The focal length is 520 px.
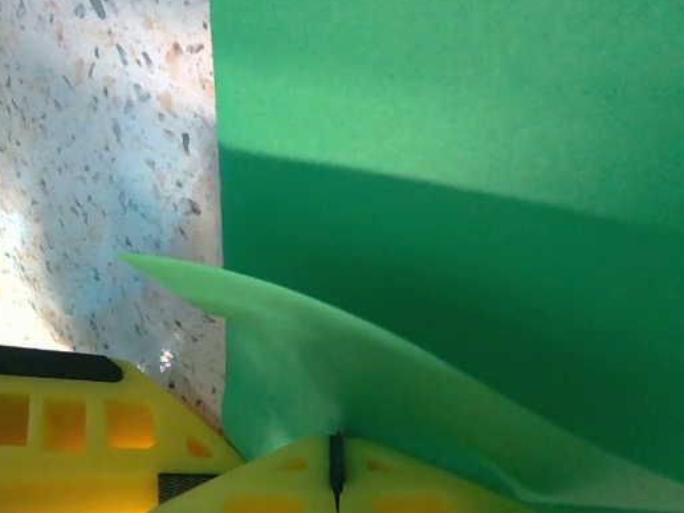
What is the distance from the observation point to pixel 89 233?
4.71 inches

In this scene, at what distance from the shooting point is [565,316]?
6.2cm

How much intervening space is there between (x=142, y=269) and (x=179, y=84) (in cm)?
4.2

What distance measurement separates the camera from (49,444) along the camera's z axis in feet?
0.31

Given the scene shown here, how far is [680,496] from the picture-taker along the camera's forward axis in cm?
6.1

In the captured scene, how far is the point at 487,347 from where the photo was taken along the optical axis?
0.07 m

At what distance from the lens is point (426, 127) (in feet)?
0.21

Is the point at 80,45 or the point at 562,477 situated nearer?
the point at 562,477

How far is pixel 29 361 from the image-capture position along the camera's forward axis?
0.10 m

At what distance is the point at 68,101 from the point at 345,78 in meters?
0.07

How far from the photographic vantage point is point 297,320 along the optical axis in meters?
0.09

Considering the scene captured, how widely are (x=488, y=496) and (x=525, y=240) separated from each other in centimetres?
3.4

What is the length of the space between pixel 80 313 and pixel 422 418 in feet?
0.33

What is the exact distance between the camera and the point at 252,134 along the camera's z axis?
0.08 meters

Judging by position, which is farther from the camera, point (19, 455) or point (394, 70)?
point (19, 455)

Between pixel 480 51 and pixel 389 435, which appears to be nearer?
pixel 480 51

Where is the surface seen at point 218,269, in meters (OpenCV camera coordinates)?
(-0.023, 0.002, 0.095)

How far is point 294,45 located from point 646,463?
0.07 m

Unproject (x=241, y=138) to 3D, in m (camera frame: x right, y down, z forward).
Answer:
(-0.016, -0.019, 0.082)

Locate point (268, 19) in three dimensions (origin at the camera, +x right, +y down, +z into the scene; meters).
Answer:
(-0.010, -0.033, 0.072)
